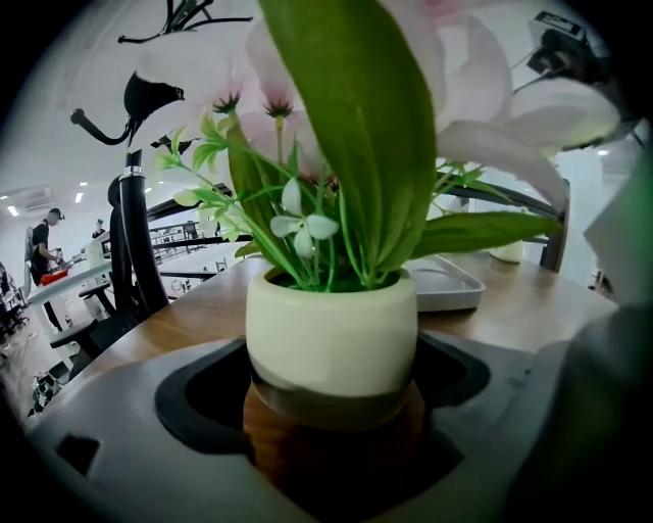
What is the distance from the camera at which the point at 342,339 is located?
67 millimetres

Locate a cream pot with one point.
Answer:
(332, 338)

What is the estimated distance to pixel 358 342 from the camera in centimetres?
6.8

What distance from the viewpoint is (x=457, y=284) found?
8.09 inches

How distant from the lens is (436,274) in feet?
0.822

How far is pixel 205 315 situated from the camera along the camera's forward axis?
164 millimetres
